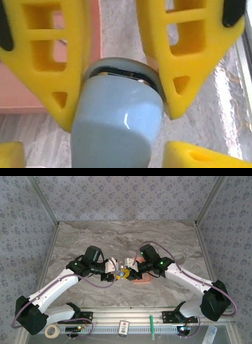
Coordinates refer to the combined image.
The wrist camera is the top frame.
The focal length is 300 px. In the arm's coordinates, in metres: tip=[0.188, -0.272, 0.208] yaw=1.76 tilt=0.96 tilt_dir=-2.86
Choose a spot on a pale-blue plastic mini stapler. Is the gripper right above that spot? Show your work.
Pale-blue plastic mini stapler: pixel (112, 160)
Spot straight below the gripper: (93, 158)
Offset right in the picture ≈ 0.007 m
Offset up in the picture ≈ -0.002 m
Picture right, in the arm's axes = (cos(yaw), sin(yaw)) = (cos(1.76), sin(1.76)) = (-0.188, 0.982)
Picture up, in the arm's axes = (-sin(yaw), cos(yaw)) = (-0.982, -0.188)
Move = offset right · picture right + offset up · picture up = 0.007 · (-0.188, 0.982) + (-0.002) · (-0.982, -0.188) = (0.001, 0.007) m
New position = tip + move = (0.188, -0.272) + (0.001, 0.007) = (0.189, -0.265) m
Distance to move = √(0.001² + 0.007²) = 0.007 m
Lined up (within 0.02 m)? 0.007 < 0.02, so yes
